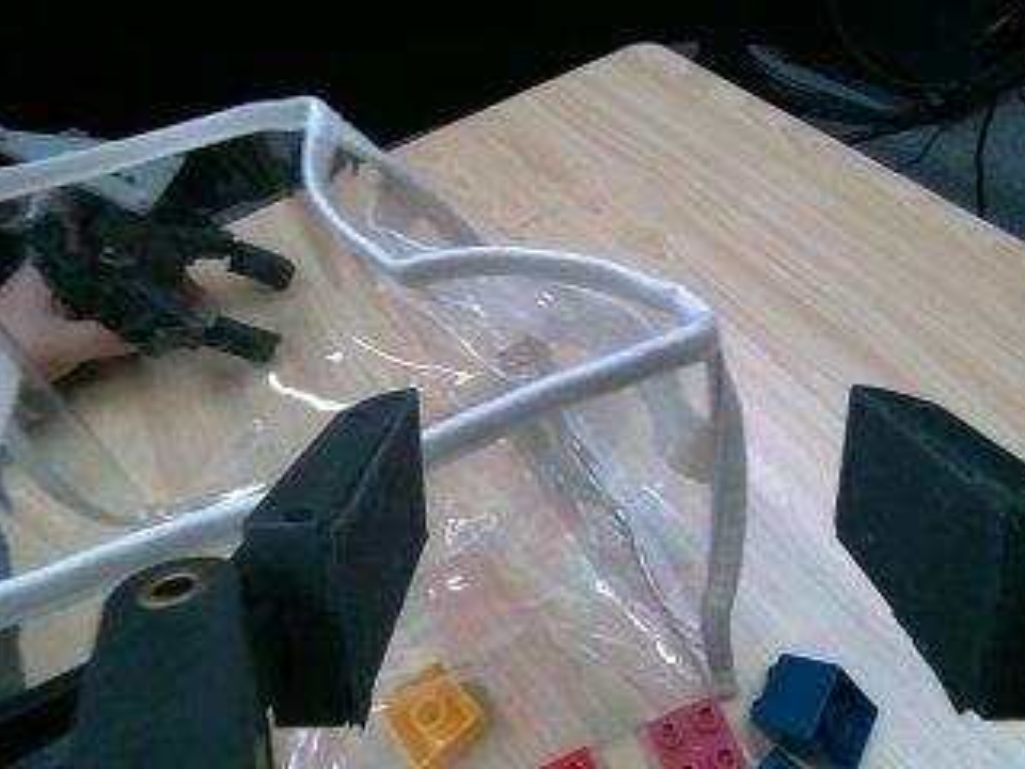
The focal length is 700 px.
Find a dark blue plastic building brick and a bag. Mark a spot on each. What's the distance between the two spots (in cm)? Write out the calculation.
Dark blue plastic building brick: at (811, 709), depth: about 26.1 cm
Bag: at (546, 315), depth: about 24.5 cm
Gap in the image plane: about 17.7 cm
Depth gap = 26.1 - 24.5 = 1.6 cm
Distance = sqrt(gap in the image plane^2 + depth gap^2) = sqrt(17.7^2 + 1.6^2) = 17.8 cm
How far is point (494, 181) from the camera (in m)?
0.536
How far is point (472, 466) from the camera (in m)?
0.377
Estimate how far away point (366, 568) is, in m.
0.075
